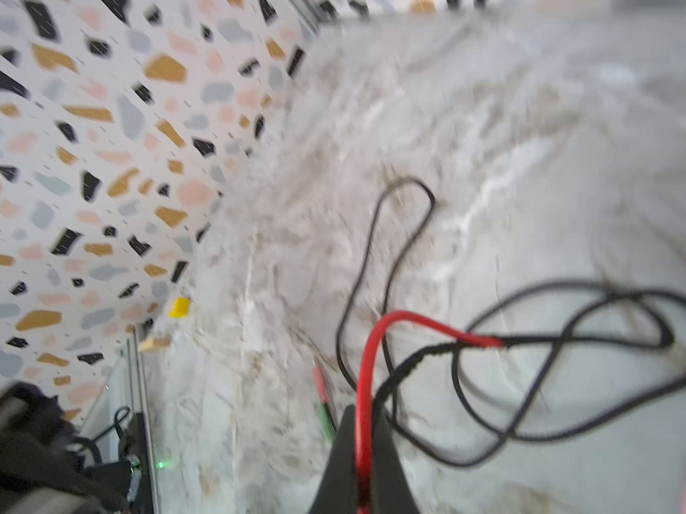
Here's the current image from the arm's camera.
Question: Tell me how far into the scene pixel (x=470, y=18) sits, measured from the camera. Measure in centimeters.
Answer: 31.3 cm

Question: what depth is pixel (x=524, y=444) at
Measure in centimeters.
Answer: 17.7 cm

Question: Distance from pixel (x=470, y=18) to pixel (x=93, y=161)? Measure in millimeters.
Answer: 618 mm

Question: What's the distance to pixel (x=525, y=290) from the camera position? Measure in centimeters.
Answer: 20.1 cm

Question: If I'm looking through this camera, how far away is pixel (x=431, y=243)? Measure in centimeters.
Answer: 26.2 cm

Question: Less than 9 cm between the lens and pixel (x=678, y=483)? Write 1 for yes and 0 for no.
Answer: 0

